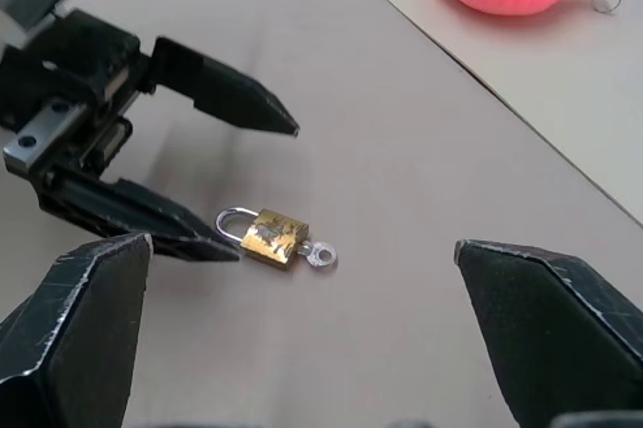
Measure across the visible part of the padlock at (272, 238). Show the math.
True size ≈ 5.8 cm
Endpoints: (218, 218), (335, 261)
Size in the image = √((335 - 218)² + (261 - 218)²) = 125 px
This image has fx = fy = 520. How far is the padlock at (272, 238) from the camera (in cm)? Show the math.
Depth = focal length · true size / size in the image = 520 · 5.8 / 125 = 24.1 cm
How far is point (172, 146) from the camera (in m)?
0.268
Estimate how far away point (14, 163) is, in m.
0.174
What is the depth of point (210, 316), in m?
0.209
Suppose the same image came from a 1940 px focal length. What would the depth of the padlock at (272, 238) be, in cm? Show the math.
Depth = focal length · true size / size in the image = 1940 · 5.8 / 125 = 90.0 cm
